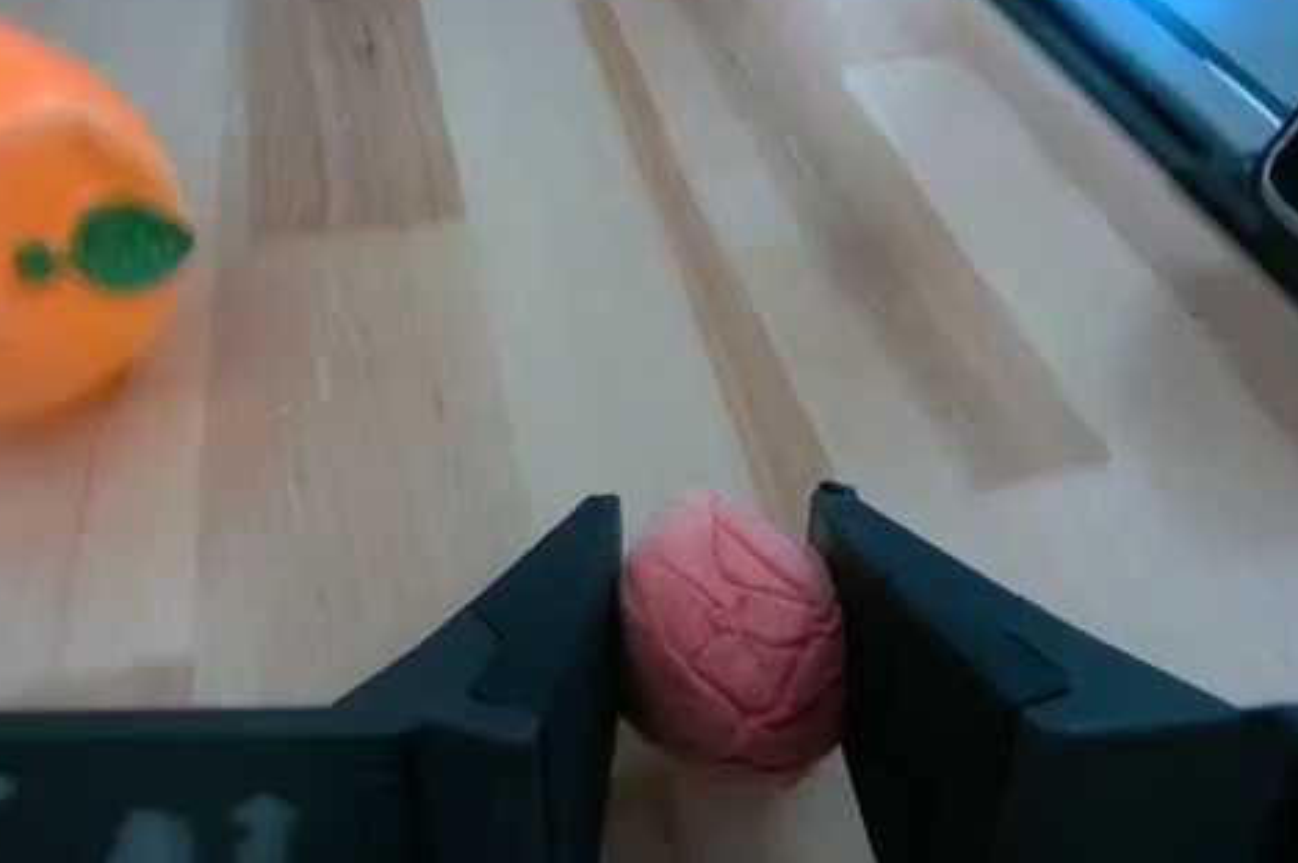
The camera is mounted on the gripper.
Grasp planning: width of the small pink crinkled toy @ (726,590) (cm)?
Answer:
Just about 2.1 centimetres.
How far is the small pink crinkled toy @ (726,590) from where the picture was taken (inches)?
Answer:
It's roughly 3.5 inches from the lens.
